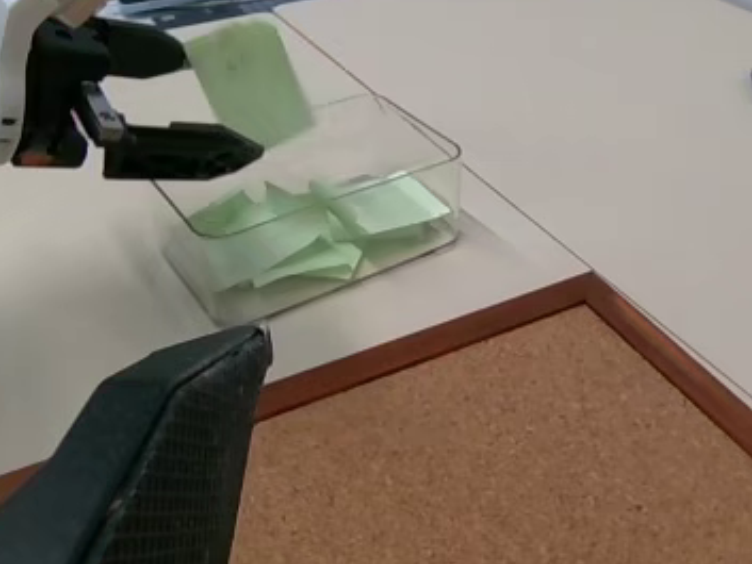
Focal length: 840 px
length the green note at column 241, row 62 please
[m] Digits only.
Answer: 0.071
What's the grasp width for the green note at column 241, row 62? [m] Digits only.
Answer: 0.050
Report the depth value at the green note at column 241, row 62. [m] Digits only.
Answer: 0.439
